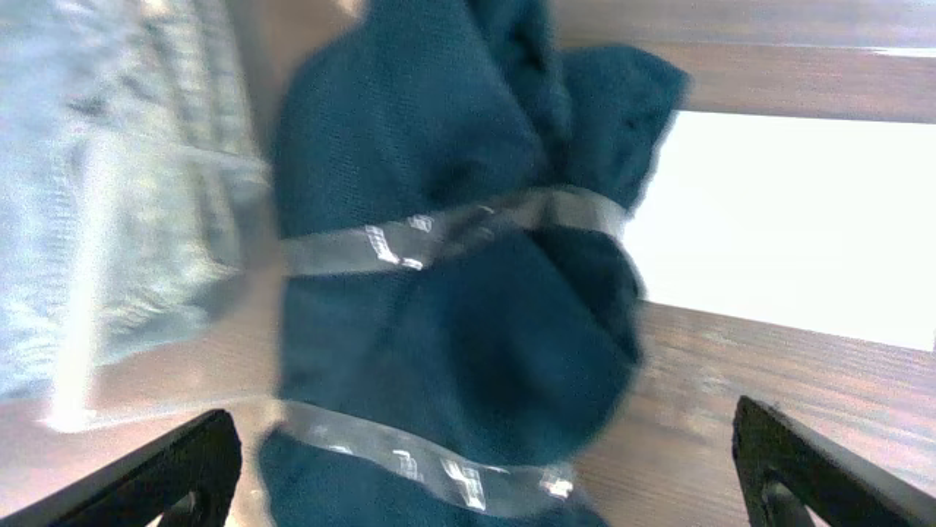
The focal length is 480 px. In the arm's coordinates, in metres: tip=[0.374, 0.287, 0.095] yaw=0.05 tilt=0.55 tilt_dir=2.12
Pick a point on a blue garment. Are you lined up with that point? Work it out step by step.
Blue garment: pixel (476, 350)
Where the gripper would land: (489, 408)
Error right in the picture ≈ -0.003 m
Error up in the picture ≈ 0.014 m
Picture right, in the arm's axes = (cos(yaw), sin(yaw)) = (cos(0.05), sin(0.05)) = (0.999, 0.050)
Picture up, in the arm's axes = (-sin(yaw), cos(yaw)) = (-0.050, 0.999)
Move = error right × picture right + error up × picture up = -0.003 × (0.999, 0.050) + 0.014 × (-0.050, 0.999) = (-0.004, 0.014) m
Target = tip + move = (0.374, 0.287) + (-0.004, 0.014) = (0.370, 0.301) m
Length of the move = √((-0.004)² + 0.014²) = 0.015 m
Lined up (within 0.02 m)? 0.015 < 0.02, so yes
